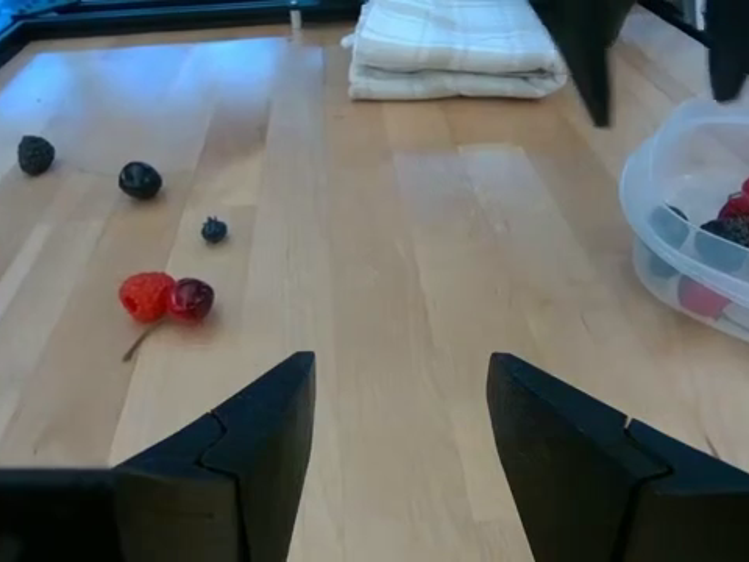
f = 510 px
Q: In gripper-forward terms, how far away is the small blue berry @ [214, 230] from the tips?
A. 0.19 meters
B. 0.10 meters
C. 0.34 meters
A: A
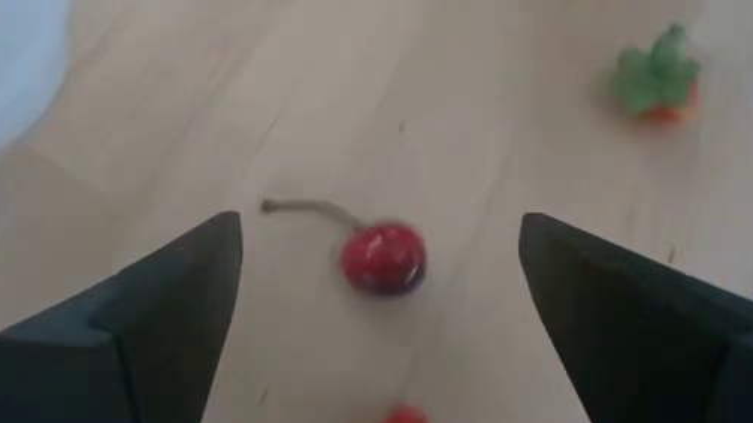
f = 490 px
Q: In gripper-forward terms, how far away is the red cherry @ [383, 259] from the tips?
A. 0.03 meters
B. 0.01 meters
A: A
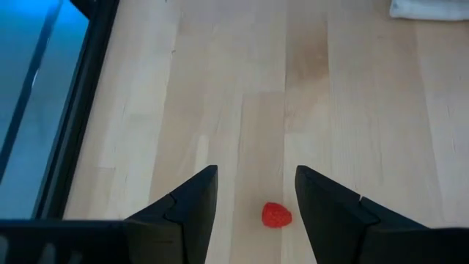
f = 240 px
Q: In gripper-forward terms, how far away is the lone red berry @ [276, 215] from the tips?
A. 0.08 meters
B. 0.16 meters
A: A
